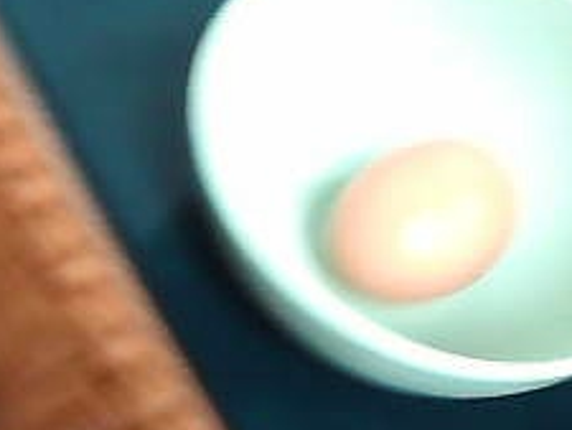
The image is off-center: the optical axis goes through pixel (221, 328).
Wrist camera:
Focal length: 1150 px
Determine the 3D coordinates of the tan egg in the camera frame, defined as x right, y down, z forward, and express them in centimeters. (5.9, -3.1, 33.4)
